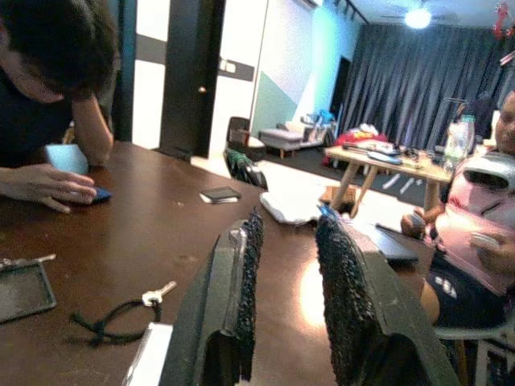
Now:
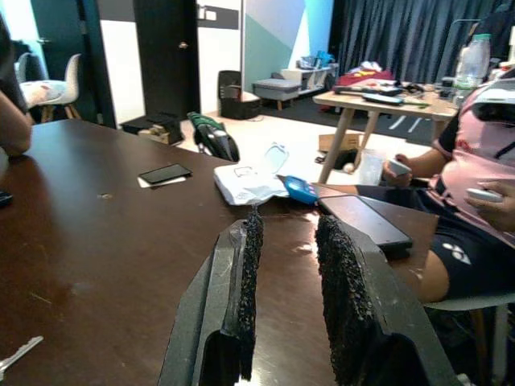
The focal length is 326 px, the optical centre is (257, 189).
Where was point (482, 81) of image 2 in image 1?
[468, 153]
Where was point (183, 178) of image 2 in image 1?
[236, 199]
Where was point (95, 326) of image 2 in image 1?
hidden
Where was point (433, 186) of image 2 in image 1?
[427, 231]
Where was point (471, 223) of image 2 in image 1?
[458, 266]
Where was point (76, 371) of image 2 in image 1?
hidden
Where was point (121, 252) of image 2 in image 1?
[208, 242]
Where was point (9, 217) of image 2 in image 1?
[111, 209]
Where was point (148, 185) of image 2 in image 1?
[209, 200]
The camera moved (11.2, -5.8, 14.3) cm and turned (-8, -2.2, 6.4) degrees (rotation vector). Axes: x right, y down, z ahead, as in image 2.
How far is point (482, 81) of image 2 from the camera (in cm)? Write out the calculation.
In image 1: (468, 153)
Lens distortion: small
Without the rotation = (468, 153) rotated by (8, 2.2, -6.4) degrees = (485, 79)
Disparity in x = 485 - 482 = 3 px, too small to triangulate
Depth by eye ≈ 121.2 cm
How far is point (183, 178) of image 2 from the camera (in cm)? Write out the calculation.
In image 1: (236, 199)
Lens distortion: small
Without the rotation = (236, 199) rotated by (8, 2.2, -6.4) degrees = (247, 155)
Disparity in x = 247 - 183 = 64 px
Pixels from centre = 247 - 257 = -10 px
Depth = (focal length * move right - pixels from centre * move ahead) / disparity = (326 * 11.2 - (-10) * 14.3) / 64 = (3651.2 - (-143)) / 64 = 3794.2 / 64 = 59.3 cm
